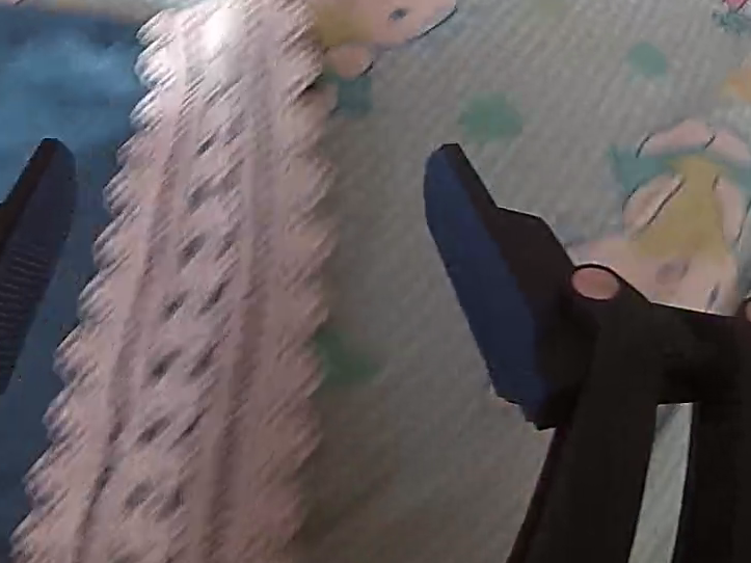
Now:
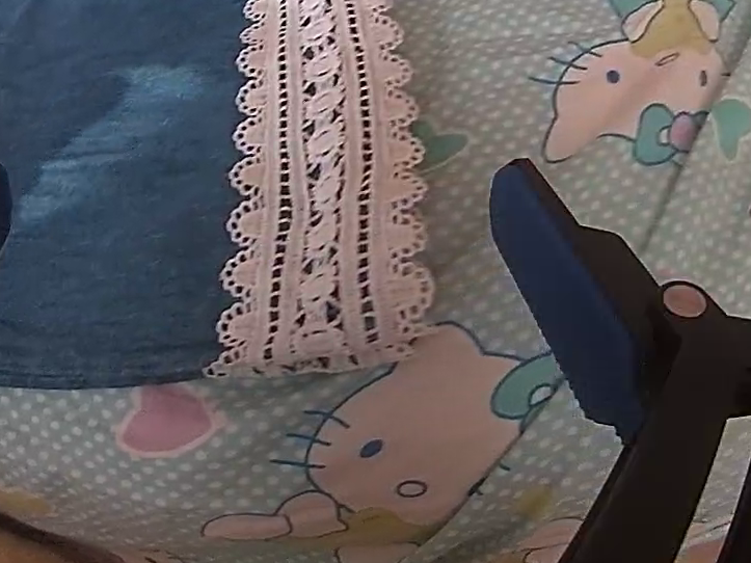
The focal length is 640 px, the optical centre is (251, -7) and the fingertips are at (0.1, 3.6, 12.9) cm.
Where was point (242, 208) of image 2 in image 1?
[69, 400]
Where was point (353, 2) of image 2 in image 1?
[265, 132]
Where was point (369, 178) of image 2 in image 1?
[243, 406]
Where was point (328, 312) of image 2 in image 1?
out of view
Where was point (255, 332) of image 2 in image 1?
out of view
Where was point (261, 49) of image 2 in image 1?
[142, 172]
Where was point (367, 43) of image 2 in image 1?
[274, 199]
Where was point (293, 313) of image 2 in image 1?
[104, 558]
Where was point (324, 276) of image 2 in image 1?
[156, 526]
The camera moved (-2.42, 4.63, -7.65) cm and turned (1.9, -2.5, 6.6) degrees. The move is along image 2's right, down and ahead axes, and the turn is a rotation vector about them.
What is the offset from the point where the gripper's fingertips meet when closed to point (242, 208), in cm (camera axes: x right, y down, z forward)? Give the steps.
In image 1: (69, 400)
Lens distortion: too large to triangulate
Depth: about 21.5 cm
Right of the camera: about -0.3 cm
Down from the camera: about 7.5 cm
From the fingertips = (right, down, depth) - fingertips = (-0.3, 7.5, 21.5) - (0.1, 3.6, 12.9) = (-0.4, 3.9, 8.6) cm
Between the fingers? no
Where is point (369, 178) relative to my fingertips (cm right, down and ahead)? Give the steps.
In image 1: (243, 406)
Lens distortion: too large to triangulate
Depth: about 20.1 cm
Right of the camera: about 3.9 cm
Down from the camera: about 6.0 cm
From the fingertips = (right, down, depth) - fingertips = (3.9, 6.0, 20.1) - (0.1, 3.6, 12.9) = (3.8, 2.4, 7.2) cm
Between the fingers? no
